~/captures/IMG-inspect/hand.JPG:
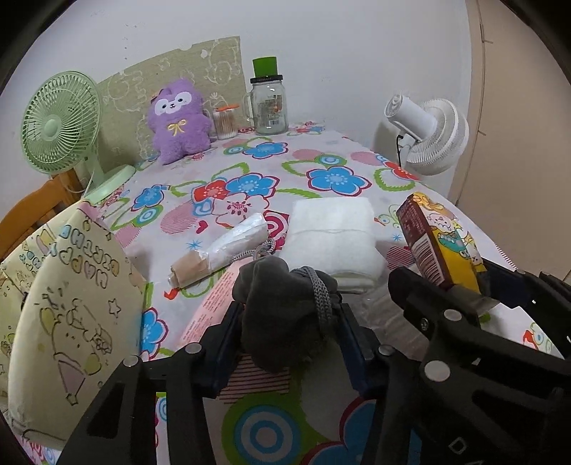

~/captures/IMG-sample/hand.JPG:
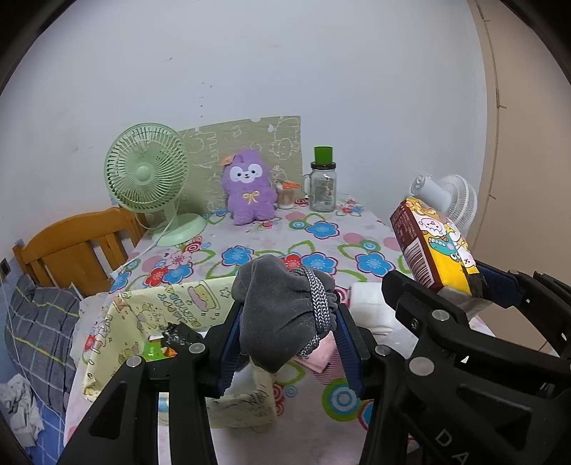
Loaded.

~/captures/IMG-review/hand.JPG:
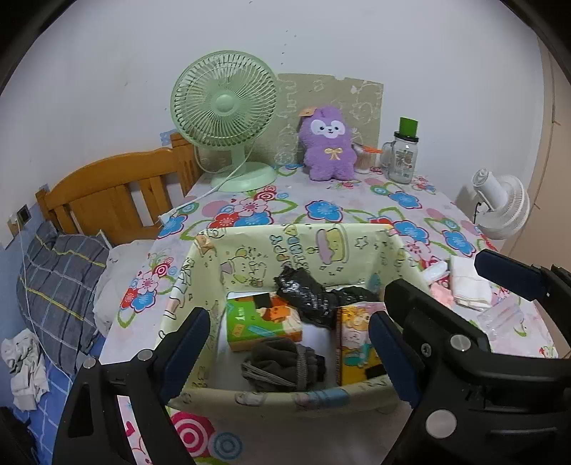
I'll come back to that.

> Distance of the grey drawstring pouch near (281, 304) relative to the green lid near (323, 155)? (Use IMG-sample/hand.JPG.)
0.557 metres
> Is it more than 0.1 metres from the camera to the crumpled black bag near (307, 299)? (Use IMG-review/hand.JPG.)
yes
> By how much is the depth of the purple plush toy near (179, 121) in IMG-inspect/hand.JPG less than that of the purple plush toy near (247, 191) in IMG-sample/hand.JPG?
0.207 metres
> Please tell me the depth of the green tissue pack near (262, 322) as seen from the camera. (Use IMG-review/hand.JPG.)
0.204 metres
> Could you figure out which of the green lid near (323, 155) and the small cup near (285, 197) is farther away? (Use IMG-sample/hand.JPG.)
the small cup
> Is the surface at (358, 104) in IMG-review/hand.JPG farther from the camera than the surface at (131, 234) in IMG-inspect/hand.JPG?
yes
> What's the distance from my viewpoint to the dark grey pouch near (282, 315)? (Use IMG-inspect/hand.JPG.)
0.096 metres
